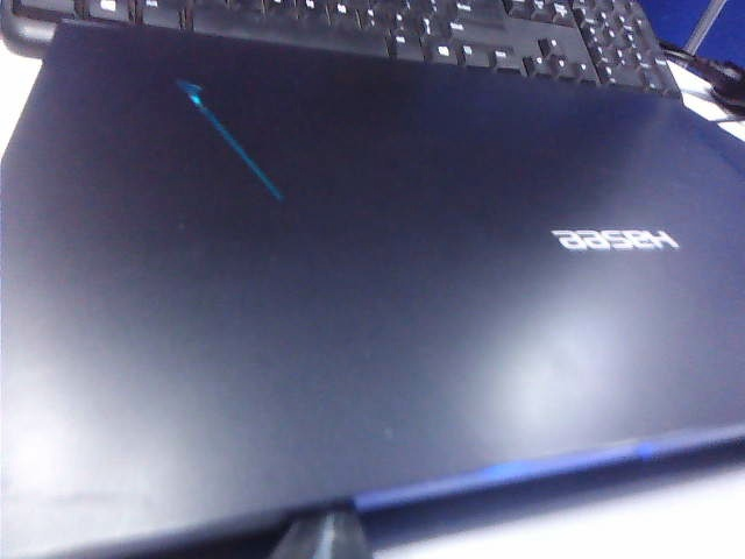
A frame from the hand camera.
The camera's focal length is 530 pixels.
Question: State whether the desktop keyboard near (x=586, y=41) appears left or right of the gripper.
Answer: right

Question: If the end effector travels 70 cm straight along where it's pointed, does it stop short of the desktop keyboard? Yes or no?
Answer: no

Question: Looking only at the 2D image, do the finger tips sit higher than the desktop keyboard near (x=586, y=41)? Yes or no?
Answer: no

